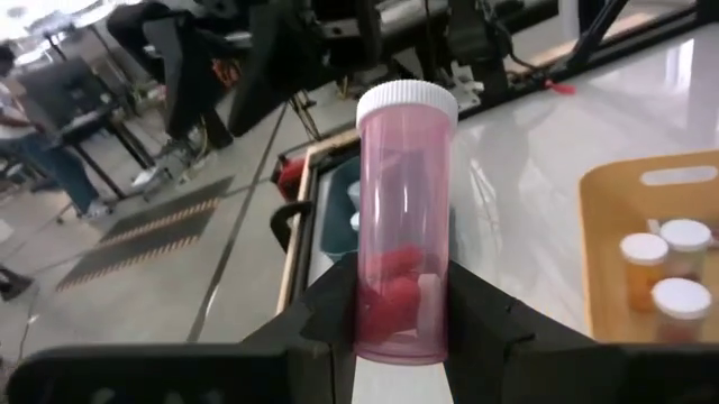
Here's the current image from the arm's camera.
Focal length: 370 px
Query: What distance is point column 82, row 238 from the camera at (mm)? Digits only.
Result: 3823
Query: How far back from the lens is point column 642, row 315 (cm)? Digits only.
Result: 27.9
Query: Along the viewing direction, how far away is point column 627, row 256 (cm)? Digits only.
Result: 26.2
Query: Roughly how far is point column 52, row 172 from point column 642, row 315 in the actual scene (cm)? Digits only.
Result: 485.3
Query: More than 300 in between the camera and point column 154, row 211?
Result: no
